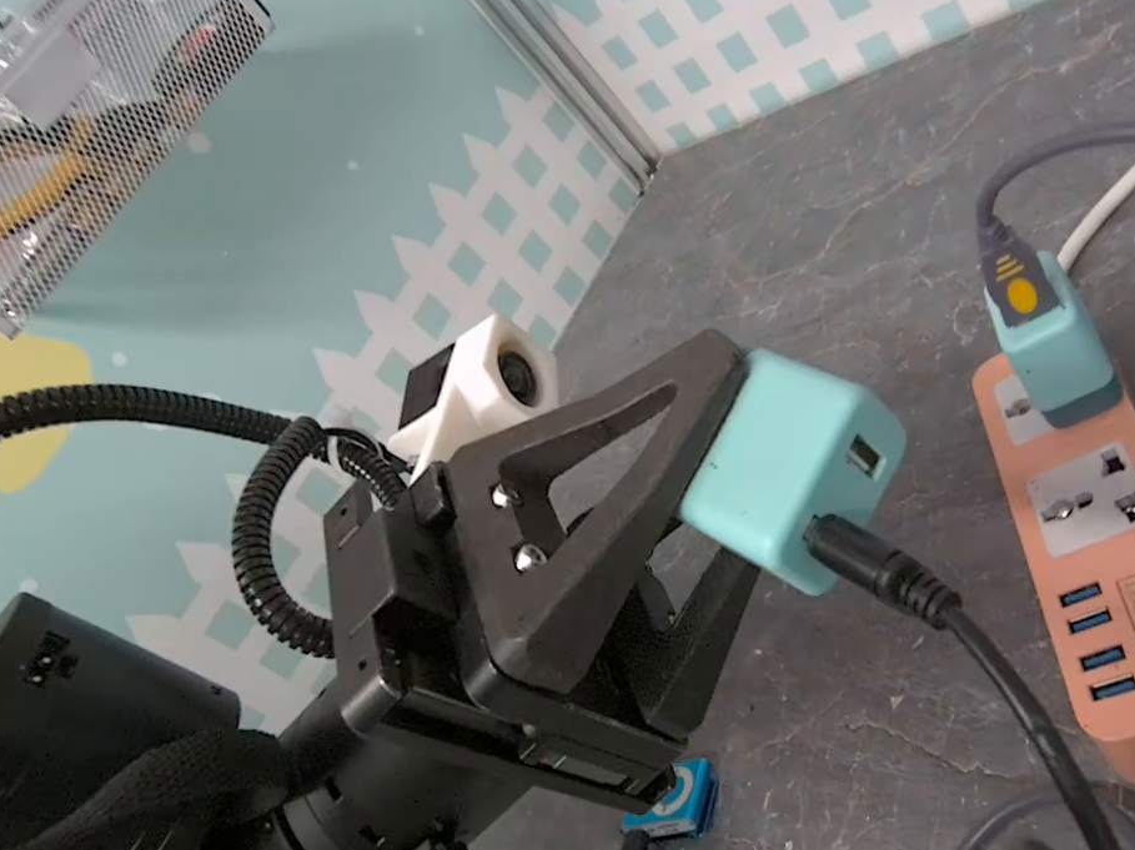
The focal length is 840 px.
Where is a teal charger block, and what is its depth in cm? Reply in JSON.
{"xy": [808, 444], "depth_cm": 17.0}
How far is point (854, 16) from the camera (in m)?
0.649
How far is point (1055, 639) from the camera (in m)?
0.268
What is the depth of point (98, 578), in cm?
62.5
